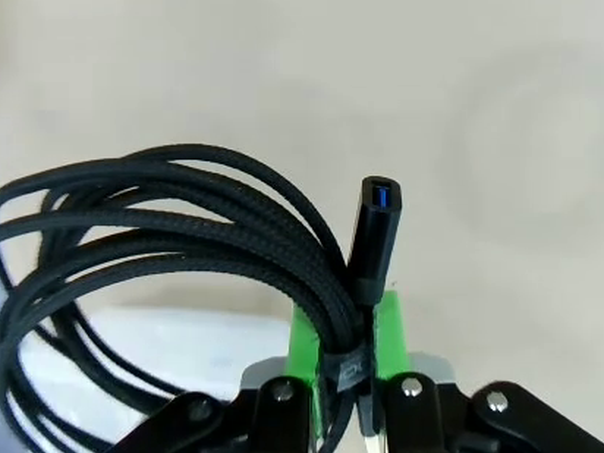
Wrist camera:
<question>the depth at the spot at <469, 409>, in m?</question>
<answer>Approximately 0.101 metres.</answer>
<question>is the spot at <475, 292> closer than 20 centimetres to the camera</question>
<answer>no</answer>
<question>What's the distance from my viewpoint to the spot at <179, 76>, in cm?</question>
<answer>32.9 centimetres or so.</answer>
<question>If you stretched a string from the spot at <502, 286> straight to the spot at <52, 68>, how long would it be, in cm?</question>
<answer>Straight line: 35.2 centimetres.</answer>
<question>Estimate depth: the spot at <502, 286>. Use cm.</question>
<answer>It's roughly 33.7 centimetres from the lens.</answer>
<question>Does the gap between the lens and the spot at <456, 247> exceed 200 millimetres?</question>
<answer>yes</answer>
